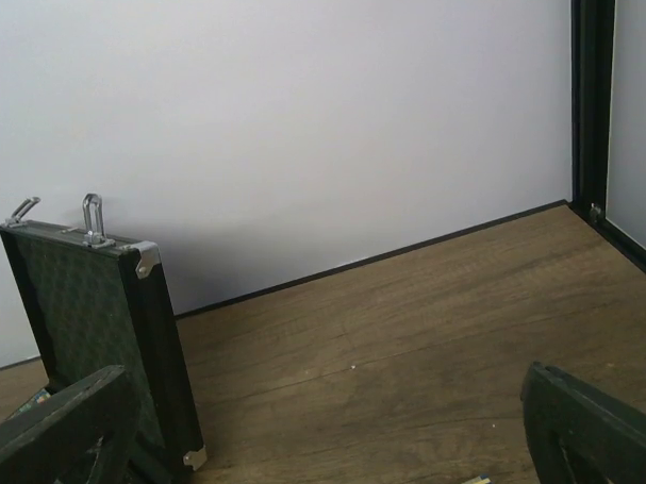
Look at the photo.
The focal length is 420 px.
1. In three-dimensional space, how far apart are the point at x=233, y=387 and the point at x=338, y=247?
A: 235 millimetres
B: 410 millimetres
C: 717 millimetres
A
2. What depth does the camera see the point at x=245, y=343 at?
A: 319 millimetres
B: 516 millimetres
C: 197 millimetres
B
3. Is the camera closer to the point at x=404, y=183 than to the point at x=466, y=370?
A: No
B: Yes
A
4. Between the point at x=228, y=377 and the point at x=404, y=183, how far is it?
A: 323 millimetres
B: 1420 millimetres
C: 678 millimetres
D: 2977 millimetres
A
